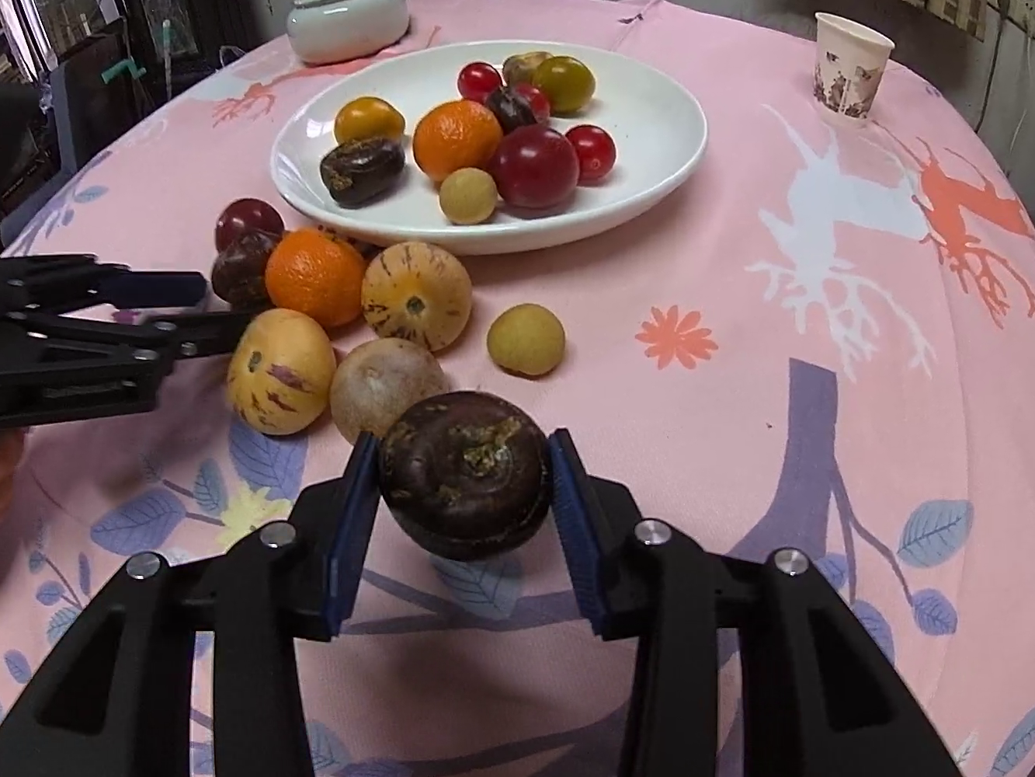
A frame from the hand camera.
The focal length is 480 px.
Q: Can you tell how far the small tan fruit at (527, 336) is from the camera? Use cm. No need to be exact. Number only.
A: 17
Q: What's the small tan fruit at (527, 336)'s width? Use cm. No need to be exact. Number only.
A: 3
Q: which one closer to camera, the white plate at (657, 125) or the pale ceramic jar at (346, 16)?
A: white plate
